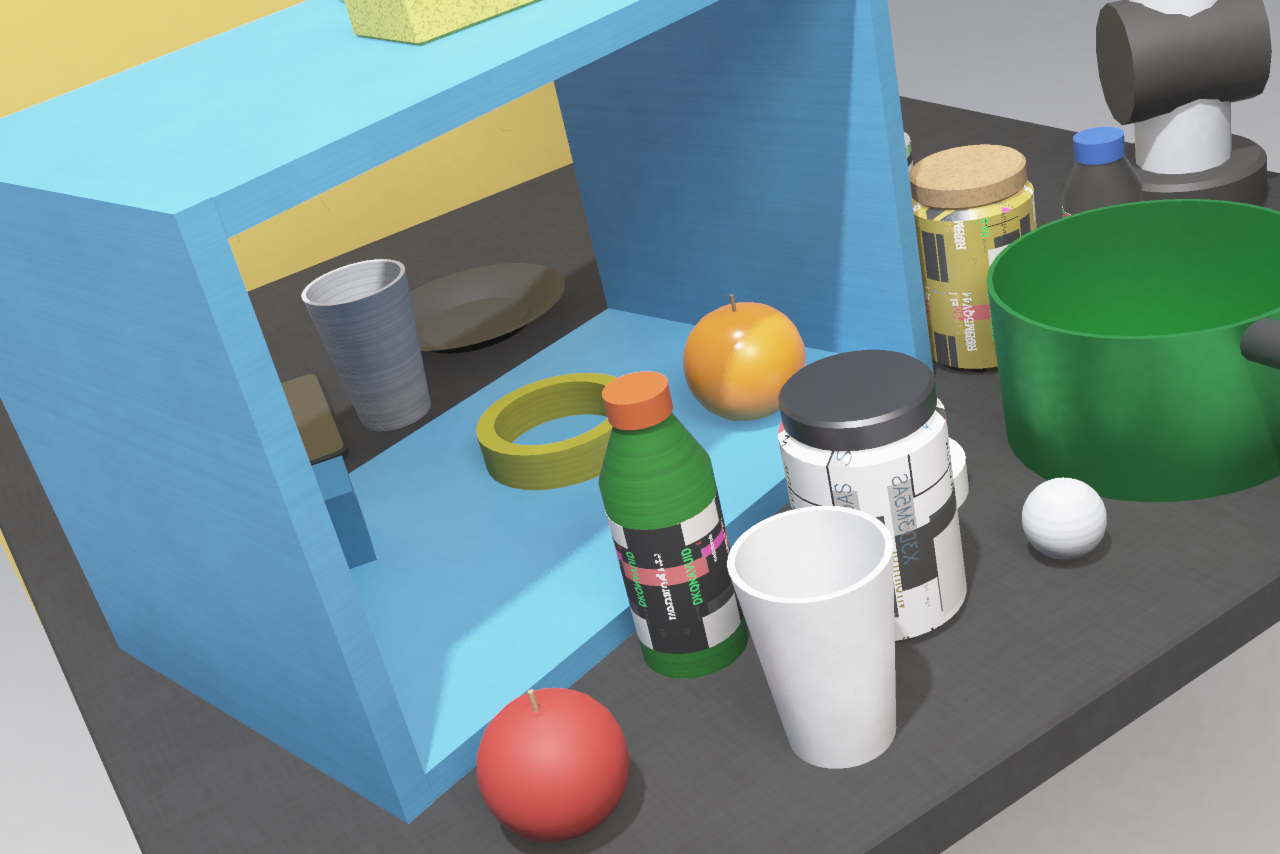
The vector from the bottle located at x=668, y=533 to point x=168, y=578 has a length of 0.247m.
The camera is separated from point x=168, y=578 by 0.699m.
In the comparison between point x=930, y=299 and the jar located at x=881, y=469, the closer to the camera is the jar located at x=881, y=469.
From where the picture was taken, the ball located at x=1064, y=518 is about 0.685m away.
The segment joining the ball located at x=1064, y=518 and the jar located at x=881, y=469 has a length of 0.115m.
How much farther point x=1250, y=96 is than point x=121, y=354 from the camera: 0.382m.
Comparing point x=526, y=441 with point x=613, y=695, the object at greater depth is point x=526, y=441.
